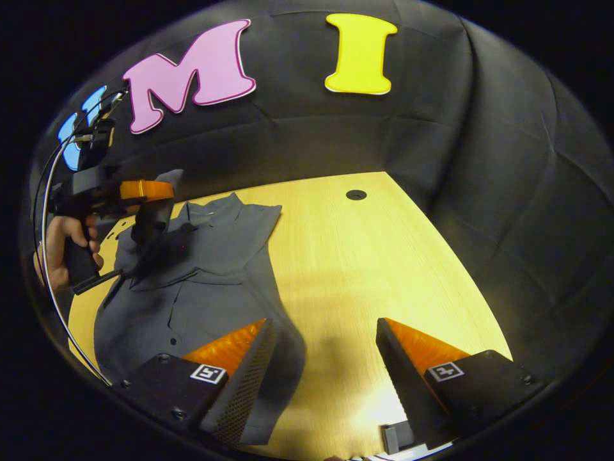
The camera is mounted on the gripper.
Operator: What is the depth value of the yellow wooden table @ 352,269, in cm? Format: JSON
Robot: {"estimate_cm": 33.7}
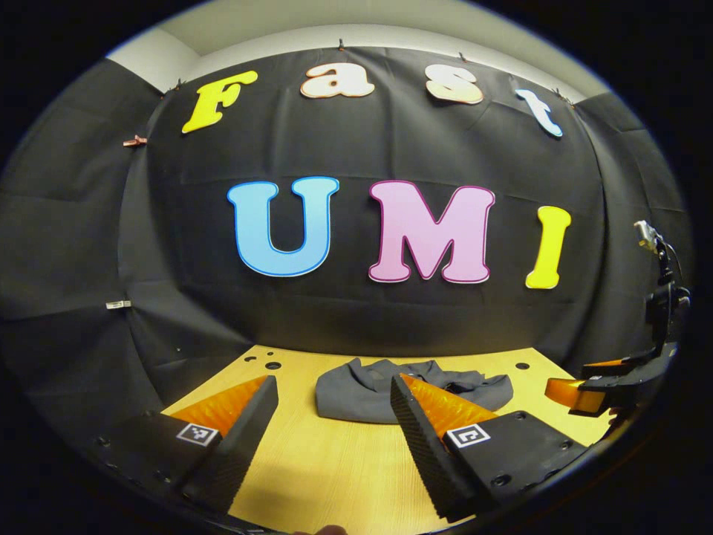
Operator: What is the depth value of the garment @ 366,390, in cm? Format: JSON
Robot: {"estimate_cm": 49.0}
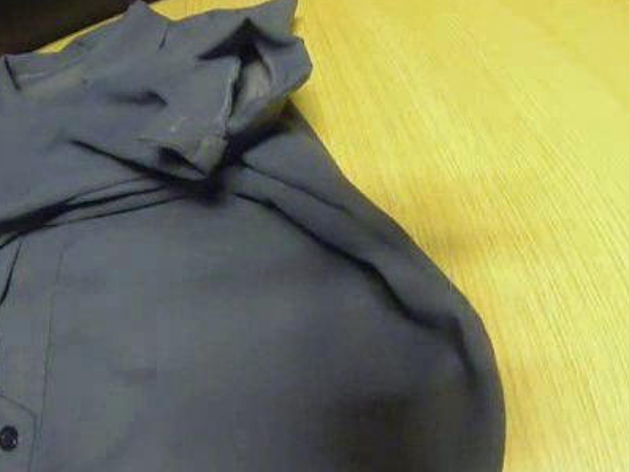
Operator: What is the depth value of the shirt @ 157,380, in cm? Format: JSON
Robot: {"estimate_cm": 20.0}
